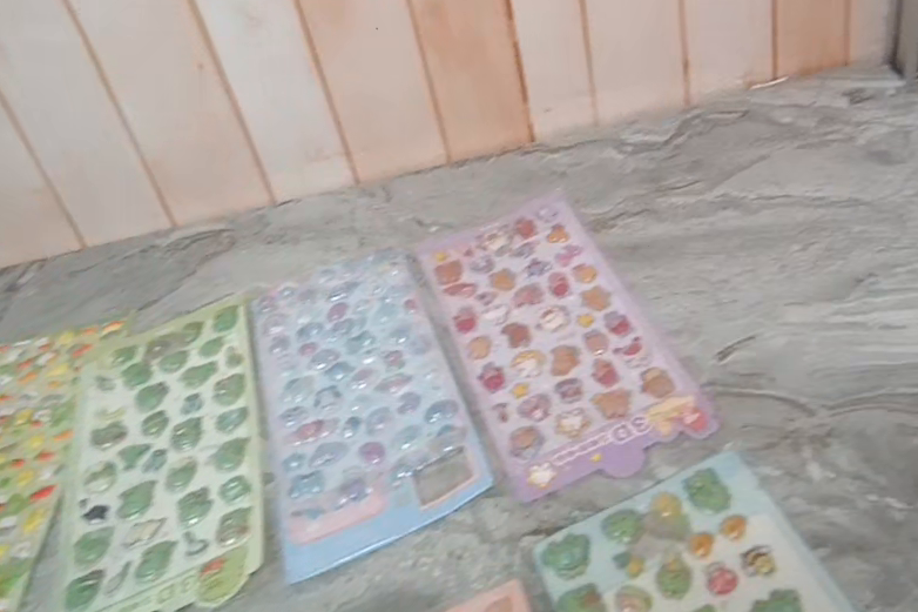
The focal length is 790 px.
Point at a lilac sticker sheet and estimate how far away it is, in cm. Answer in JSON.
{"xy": [582, 387], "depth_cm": 38.6}
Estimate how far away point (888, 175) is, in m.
0.470
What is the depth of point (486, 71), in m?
0.543
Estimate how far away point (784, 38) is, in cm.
54.9
